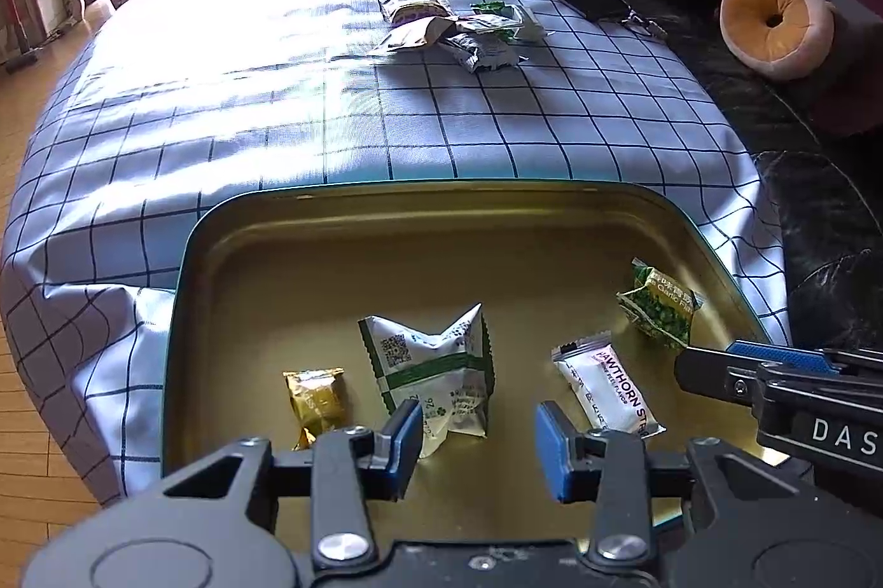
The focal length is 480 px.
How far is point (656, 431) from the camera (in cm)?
21.8
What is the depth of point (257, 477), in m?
0.075
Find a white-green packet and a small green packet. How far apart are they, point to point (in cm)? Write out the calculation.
White-green packet: at (446, 370), depth ≈ 20.0 cm
Small green packet: at (658, 306), depth ≈ 24.8 cm
Gap in the image plane ≈ 11.4 cm
Depth gap = 24.8 - 20.0 = 4.8 cm
Distance = √(gap in the image plane² + depth gap²) = √(11.4² + 4.8²) = 12.4 cm
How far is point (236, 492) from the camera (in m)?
0.068
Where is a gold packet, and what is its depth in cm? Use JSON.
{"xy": [315, 398], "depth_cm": 19.9}
